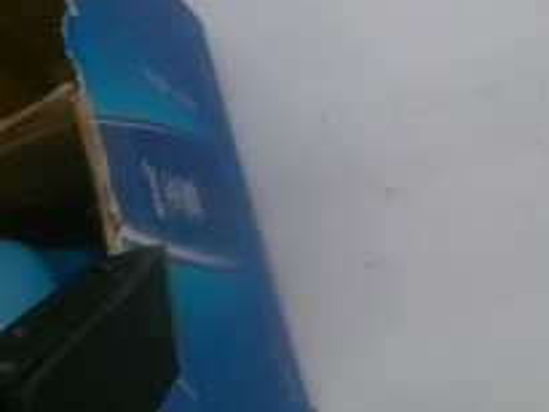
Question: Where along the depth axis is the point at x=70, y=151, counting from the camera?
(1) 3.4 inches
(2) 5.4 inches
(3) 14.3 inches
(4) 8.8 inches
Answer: 4

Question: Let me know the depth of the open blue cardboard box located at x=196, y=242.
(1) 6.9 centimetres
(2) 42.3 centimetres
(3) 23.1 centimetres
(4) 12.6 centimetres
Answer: 3

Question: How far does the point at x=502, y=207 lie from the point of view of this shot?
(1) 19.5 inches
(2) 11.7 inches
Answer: 2

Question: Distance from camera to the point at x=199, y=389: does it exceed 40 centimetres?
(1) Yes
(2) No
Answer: 2

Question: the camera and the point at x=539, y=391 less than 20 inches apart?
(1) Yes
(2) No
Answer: 1

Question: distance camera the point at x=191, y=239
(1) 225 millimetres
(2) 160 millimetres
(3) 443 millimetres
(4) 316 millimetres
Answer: 1

